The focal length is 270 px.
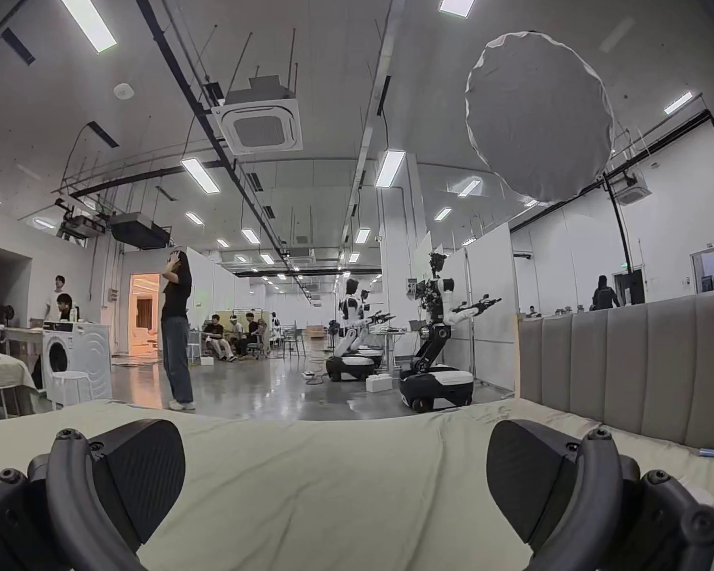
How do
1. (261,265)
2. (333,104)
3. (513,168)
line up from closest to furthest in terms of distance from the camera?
(513,168), (333,104), (261,265)

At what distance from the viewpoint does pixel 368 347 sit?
470.3cm

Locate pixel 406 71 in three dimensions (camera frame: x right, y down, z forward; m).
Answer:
(0.963, -3.846, 3.909)

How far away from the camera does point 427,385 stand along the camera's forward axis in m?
2.324

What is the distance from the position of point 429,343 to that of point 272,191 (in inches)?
259.88

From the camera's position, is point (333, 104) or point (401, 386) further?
point (333, 104)

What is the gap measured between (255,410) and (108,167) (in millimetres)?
7330

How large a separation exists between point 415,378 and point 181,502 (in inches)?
90.44

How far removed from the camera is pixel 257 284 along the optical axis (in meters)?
7.727

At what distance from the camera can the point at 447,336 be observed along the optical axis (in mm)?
2594

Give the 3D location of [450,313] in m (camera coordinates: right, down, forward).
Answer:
(0.882, 0.254, 2.459)

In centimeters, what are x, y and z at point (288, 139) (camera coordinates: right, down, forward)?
(-88.7, -199.2, 329.4)

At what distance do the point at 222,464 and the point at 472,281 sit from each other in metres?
3.407

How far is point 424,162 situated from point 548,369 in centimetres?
741.4

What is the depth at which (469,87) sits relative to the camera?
114.3 centimetres

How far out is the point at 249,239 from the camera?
788.1 cm

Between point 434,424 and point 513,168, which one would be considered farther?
point 513,168

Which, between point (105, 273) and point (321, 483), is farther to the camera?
point (105, 273)

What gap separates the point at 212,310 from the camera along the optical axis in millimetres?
6877

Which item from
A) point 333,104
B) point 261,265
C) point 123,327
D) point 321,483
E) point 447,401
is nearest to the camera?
point 321,483

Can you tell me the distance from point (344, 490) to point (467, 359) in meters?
3.420

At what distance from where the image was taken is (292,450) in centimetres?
67.1

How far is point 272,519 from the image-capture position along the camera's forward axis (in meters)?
0.349
